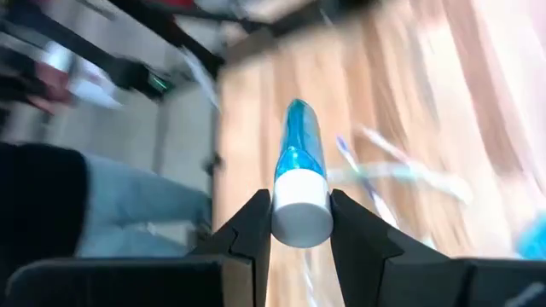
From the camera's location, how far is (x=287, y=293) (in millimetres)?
464

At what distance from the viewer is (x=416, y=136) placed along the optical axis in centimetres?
41.7

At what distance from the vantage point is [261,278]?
0.075m

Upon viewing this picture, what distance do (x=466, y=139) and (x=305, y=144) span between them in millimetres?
359

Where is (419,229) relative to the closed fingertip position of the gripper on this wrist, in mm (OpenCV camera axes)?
(192, 85, 273)

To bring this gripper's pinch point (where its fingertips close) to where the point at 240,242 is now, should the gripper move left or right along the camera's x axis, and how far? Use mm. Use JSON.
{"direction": "left", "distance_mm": 18}

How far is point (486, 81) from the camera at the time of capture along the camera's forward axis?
15.14 inches

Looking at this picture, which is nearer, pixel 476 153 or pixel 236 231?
pixel 236 231

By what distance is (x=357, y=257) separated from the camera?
73 millimetres

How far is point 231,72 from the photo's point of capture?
69.8cm

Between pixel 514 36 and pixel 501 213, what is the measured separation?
24.6 centimetres

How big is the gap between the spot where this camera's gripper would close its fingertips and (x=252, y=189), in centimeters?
46.0

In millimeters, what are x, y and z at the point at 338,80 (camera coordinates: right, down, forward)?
(122, -140, 519)

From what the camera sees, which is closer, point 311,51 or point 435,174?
point 435,174

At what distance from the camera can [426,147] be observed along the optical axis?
0.405 meters

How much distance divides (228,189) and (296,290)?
24.8 cm

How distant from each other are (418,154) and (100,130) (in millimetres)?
3263

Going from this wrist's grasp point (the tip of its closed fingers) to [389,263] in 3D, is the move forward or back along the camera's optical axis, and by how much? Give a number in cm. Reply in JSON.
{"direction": "back", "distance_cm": 5.2}

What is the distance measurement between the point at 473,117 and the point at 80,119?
3882 mm

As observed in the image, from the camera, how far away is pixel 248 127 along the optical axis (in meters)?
0.616

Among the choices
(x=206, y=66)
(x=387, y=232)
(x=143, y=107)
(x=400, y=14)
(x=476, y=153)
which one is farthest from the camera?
(x=143, y=107)

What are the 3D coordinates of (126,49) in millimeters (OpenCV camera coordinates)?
(-1659, -1206, 3123)

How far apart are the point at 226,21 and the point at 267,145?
10.95 inches

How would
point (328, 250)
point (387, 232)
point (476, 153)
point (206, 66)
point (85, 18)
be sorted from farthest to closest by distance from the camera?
point (85, 18) > point (206, 66) > point (328, 250) > point (476, 153) > point (387, 232)

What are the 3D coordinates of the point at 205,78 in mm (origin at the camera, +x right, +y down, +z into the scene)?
(-167, -190, 680)

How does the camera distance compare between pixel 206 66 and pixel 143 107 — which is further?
pixel 143 107

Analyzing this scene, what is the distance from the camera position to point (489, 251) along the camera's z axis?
0.335 m
